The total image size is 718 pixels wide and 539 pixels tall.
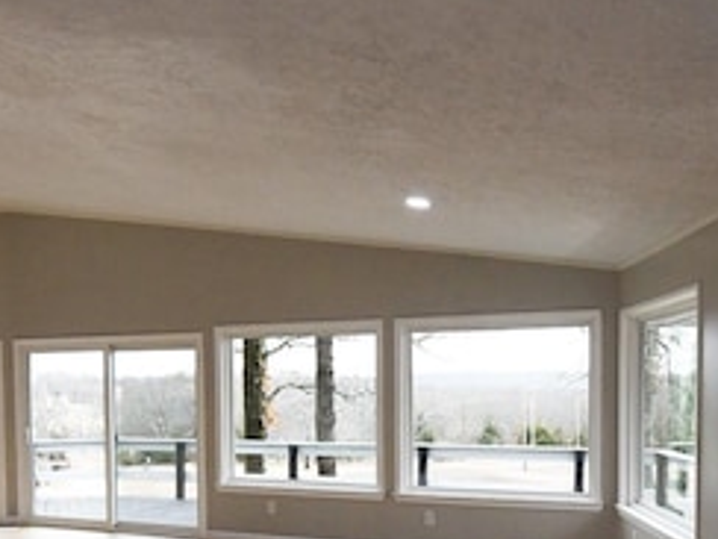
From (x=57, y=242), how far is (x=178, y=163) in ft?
13.4

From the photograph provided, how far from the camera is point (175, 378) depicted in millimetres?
8423

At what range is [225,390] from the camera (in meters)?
8.06

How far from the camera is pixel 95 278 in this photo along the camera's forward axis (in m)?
8.64

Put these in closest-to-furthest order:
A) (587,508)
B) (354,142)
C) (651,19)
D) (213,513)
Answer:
(651,19) < (354,142) < (587,508) < (213,513)

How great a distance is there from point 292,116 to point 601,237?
257 cm

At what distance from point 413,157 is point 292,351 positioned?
12.9 ft

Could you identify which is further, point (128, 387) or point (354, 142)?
point (128, 387)

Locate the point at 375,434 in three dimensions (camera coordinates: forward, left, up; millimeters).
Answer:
(7354, -143, -1497)

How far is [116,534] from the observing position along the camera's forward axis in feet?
26.7

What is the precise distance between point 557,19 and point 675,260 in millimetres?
3163

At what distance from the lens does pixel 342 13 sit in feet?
9.06

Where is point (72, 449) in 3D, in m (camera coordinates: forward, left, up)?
(8.74, 3.07, -1.94)

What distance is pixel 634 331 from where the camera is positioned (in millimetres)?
6382

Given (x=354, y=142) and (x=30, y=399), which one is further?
(x=30, y=399)

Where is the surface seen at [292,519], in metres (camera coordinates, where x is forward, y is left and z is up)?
(7.49, 0.62, -2.33)

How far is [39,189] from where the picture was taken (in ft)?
24.2

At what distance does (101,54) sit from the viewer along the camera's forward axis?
11.4 feet

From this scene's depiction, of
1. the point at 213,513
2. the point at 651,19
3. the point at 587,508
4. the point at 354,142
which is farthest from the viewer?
the point at 213,513

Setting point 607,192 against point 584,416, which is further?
point 584,416

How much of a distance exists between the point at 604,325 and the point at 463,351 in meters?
1.20

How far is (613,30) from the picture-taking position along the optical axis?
2618mm

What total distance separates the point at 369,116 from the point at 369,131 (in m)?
0.23
